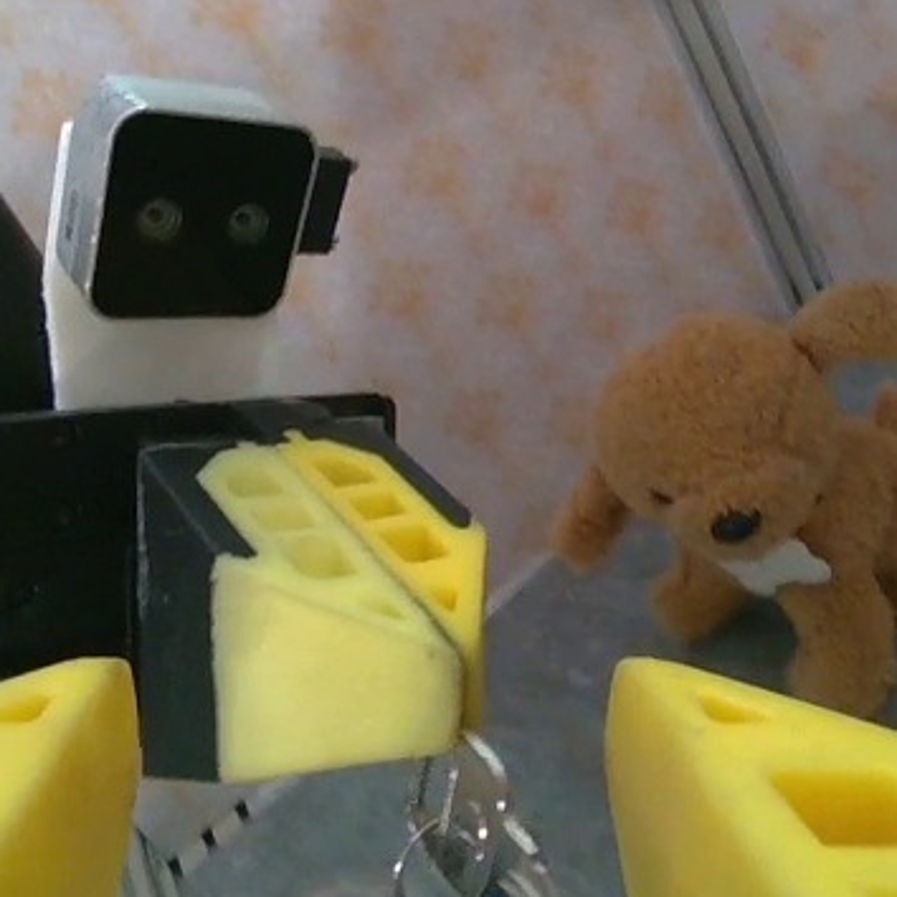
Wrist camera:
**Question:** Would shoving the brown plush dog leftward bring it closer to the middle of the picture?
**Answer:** yes

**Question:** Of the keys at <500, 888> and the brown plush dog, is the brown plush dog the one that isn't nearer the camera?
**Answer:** yes

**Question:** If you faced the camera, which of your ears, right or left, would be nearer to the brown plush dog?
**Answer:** left

